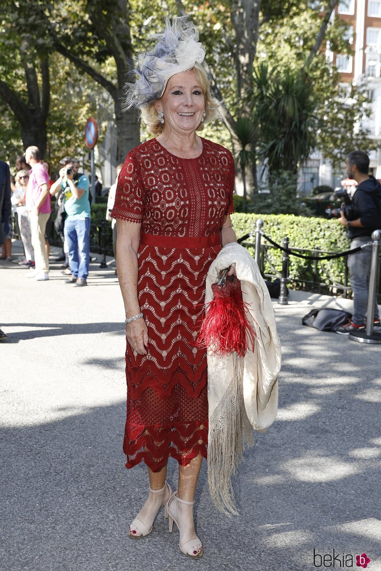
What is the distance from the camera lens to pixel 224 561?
109 inches

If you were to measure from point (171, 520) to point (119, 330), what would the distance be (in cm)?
428

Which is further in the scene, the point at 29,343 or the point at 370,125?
the point at 370,125

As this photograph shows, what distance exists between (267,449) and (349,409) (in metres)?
1.06

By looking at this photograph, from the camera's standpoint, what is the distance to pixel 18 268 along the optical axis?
11961mm

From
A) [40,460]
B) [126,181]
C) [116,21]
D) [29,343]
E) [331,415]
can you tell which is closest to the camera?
[126,181]

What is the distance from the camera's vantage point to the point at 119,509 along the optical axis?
3199 mm

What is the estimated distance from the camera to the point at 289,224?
10.3 metres

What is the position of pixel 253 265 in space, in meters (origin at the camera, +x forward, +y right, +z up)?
(2.69, 0.28, 0.09)

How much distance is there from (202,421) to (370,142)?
24.3 meters

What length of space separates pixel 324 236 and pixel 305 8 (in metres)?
15.0

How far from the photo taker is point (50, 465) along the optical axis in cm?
370

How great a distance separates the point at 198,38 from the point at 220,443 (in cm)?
193

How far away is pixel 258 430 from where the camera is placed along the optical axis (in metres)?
2.88

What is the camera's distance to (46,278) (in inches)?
417

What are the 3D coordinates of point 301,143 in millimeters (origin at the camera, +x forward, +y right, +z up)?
(14531, 2635, 3376)

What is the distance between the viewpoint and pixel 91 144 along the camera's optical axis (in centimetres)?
1284

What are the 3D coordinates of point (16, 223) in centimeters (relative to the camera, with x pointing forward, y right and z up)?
(1789, -512, 183)

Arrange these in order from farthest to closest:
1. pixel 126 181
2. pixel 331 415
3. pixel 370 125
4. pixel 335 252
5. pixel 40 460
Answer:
pixel 370 125 > pixel 335 252 > pixel 331 415 > pixel 40 460 > pixel 126 181

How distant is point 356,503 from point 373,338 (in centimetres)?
363

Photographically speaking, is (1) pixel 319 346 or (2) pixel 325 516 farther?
(1) pixel 319 346

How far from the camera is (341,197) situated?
7156 millimetres
